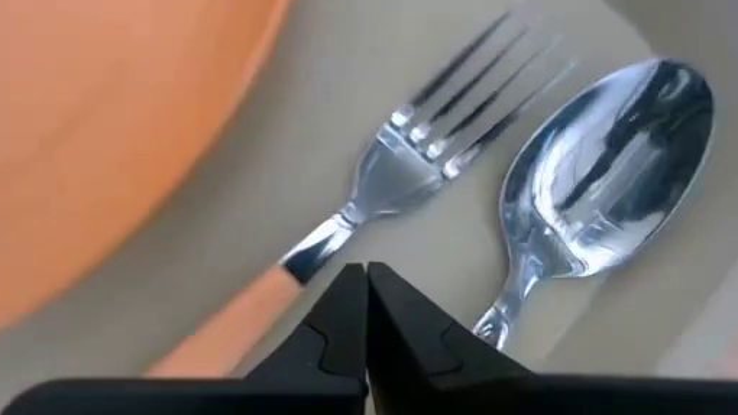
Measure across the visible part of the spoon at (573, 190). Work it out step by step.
Real size: about 4.2 cm
Edges: (527, 144), (636, 253)
Apparent size = sqrt((636 - 527)^2 + (253 - 144)^2) = 154 px
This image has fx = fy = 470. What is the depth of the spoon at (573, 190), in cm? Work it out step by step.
Depth = focal length * real size / apparent size = 470 * 4.2 / 154 = 12.8 cm
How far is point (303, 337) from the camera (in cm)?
6.9
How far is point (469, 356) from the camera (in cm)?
6.3
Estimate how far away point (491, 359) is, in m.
0.063
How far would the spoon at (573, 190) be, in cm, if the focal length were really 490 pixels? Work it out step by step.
Depth = focal length * real size / apparent size = 490 * 4.2 / 154 = 13.4 cm
